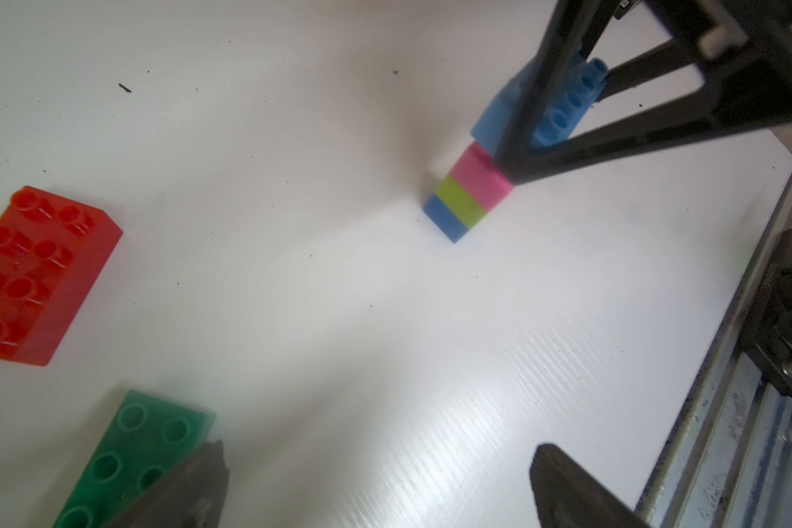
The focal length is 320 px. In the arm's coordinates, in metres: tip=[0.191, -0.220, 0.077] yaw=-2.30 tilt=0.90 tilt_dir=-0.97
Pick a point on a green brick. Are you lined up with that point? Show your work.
Green brick: pixel (451, 193)
Going straight down, the gripper lands at: (339, 445)
Offset right in the image ~ 0.052 m
Offset up in the image ~ 0.124 m
Image right, in the arm's axes = (cos(yaw), sin(yaw)) = (cos(-2.30), sin(-2.30)) = (-0.666, -0.746)
Image up, in the arm's axes = (-sin(yaw), cos(yaw)) = (0.746, -0.666)
Move = offset right * image right + offset up * image up = 0.052 * (-0.666, -0.746) + 0.124 * (0.746, -0.666) = (0.058, -0.121) m
New position = tip + move = (0.191, -0.220) + (0.058, -0.121) = (0.249, -0.341) m
Length of the move = sqrt(0.058**2 + (-0.121)**2) = 0.134 m
Lined up (within 0.02 m)? 0.134 >= 0.02, so no
